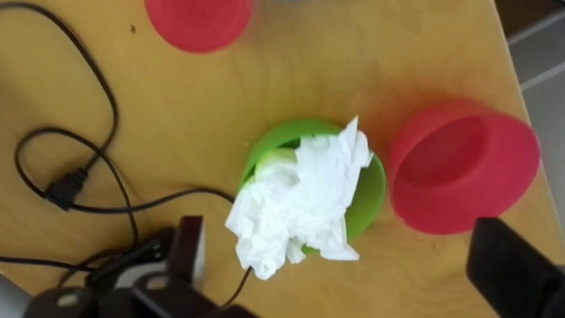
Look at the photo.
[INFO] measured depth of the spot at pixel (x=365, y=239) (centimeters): 48.7
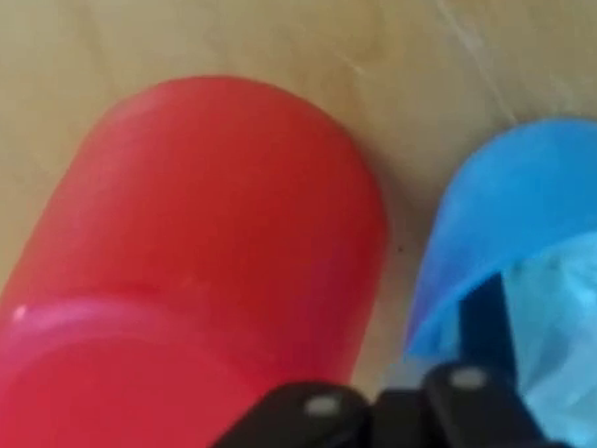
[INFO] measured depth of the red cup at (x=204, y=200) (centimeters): 16.8
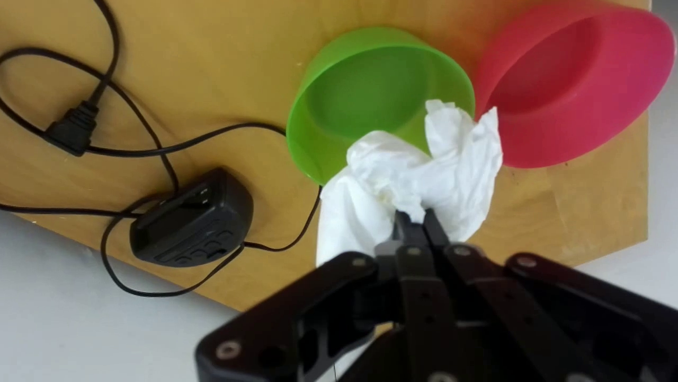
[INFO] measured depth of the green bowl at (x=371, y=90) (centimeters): 27.3
